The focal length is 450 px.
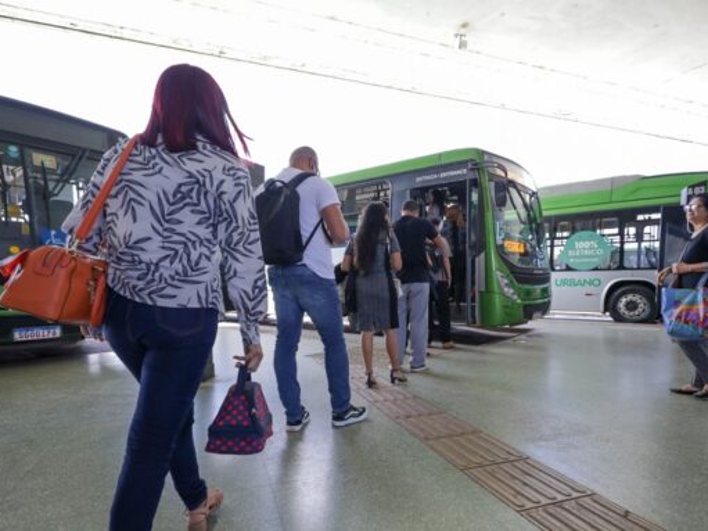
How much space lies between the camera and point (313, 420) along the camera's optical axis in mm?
3295

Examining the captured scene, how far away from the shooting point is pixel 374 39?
30.3ft

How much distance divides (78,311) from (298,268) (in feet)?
5.16

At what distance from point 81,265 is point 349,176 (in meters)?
7.97

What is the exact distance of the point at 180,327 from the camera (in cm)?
139

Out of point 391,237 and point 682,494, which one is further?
point 391,237

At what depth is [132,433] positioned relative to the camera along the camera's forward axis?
138 cm

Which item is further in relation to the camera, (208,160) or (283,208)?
(283,208)

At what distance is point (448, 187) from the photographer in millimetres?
7353

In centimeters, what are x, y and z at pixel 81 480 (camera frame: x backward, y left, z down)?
(-242, 143, 113)

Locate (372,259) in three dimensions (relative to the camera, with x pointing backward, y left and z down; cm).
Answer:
(-385, -16, -5)

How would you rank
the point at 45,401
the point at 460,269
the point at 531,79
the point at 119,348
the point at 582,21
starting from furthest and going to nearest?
the point at 531,79 → the point at 582,21 → the point at 460,269 → the point at 45,401 → the point at 119,348

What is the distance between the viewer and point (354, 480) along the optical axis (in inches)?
92.4

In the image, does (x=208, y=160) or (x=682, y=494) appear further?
(x=682, y=494)

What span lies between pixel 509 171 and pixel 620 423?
16.7ft

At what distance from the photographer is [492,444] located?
283 centimetres

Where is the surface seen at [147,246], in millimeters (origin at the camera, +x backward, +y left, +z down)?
(-1406, 633, -60)

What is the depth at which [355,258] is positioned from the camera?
391 centimetres

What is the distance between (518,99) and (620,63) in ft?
8.85

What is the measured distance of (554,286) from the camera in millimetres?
10191

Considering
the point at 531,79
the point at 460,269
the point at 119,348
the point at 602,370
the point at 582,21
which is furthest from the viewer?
the point at 531,79

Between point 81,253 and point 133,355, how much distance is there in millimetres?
372

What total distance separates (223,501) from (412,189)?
635cm
